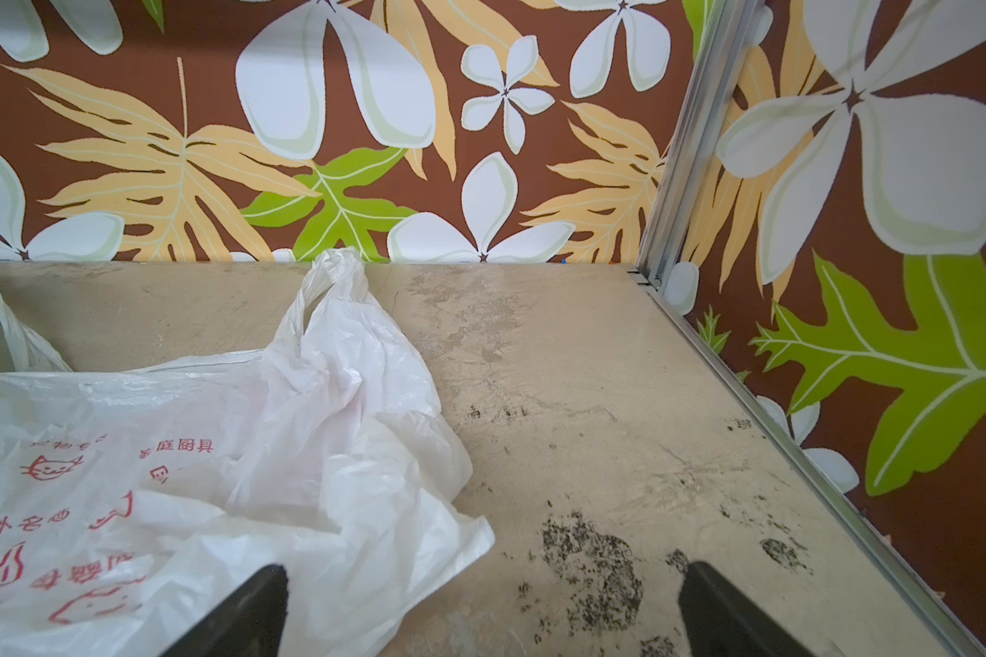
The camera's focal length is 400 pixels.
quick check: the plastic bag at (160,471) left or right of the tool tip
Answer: left
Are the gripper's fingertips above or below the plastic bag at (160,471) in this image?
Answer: below
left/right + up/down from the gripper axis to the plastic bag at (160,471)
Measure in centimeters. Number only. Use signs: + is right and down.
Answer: (-14.9, 3.8)
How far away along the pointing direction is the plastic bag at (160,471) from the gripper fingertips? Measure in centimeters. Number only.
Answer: 7.9
